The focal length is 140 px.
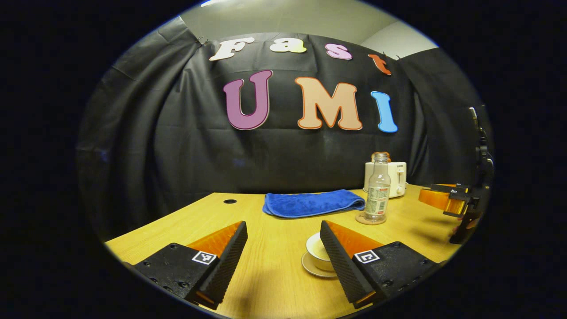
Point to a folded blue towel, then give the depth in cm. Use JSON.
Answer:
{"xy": [312, 203], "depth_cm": 43.2}

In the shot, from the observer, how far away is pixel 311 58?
607 mm

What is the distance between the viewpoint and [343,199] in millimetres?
451

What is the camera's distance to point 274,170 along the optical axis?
670mm

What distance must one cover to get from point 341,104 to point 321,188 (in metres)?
0.492

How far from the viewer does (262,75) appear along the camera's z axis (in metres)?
0.521

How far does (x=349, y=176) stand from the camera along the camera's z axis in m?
0.653

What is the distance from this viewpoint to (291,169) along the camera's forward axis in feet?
2.178

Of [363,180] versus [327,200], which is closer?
[327,200]

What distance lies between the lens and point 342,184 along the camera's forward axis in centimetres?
66.2

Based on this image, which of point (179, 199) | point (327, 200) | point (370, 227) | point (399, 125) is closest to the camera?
point (370, 227)

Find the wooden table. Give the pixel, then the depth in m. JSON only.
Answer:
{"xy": [275, 266], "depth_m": 0.163}

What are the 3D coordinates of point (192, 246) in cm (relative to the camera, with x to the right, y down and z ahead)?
(-6.9, 7.4, 7.4)

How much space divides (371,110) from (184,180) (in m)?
1.029

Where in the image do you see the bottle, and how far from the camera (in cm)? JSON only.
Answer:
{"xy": [377, 188], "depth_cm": 27.2}

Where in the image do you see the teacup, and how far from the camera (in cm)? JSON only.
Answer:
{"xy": [316, 248], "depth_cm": 13.6}

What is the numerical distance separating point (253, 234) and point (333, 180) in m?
0.506

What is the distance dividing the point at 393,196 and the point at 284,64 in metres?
0.904

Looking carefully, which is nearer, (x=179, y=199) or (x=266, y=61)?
(x=179, y=199)

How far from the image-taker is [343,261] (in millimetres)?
66

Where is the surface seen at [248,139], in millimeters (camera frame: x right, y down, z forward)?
(-165, -127, 667)
